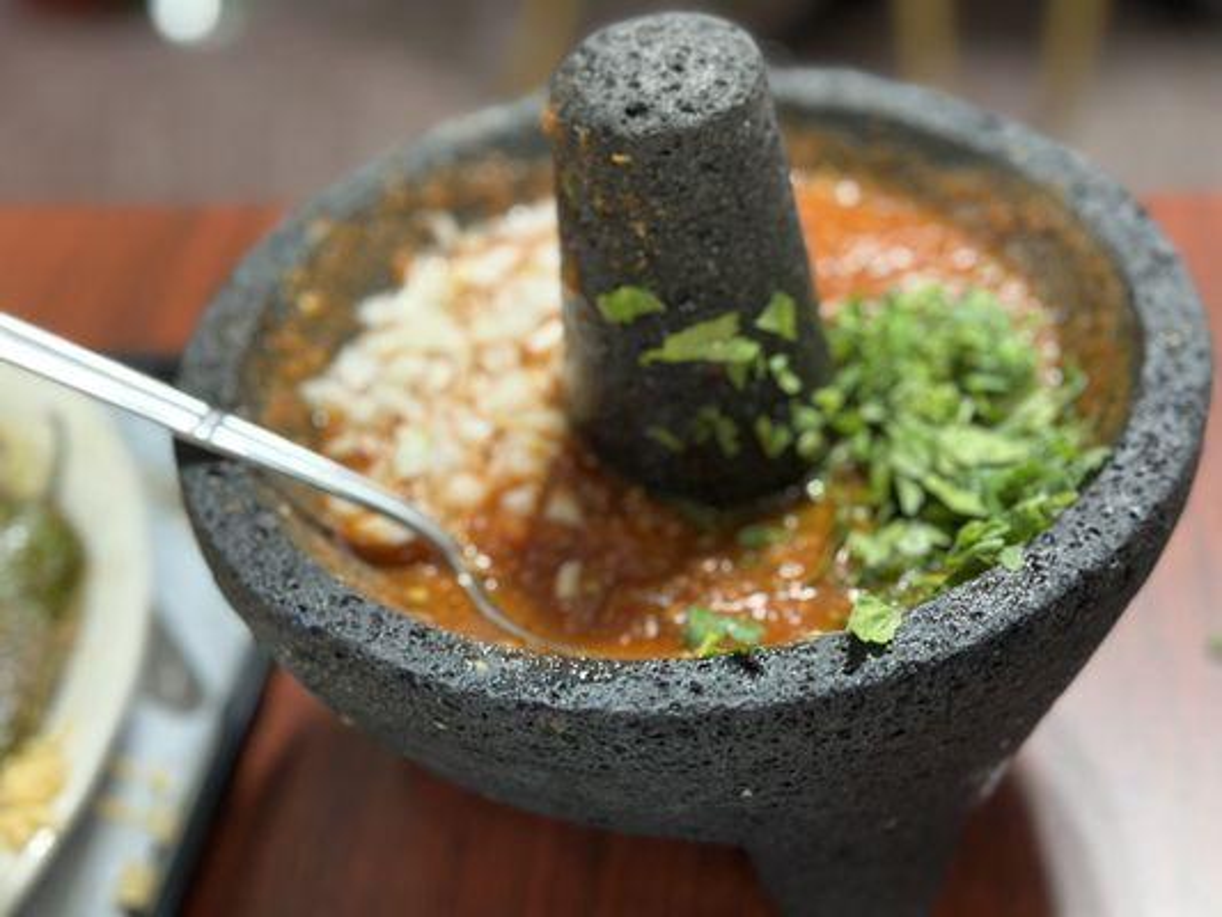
A ruler laid along the molcajete rim @ (776,675) would read about 187 mm.
In reality, the chopped cilantro @ (938,443) is 61 mm wide.
The width of the stone pestle @ (682,262) is 45 mm.
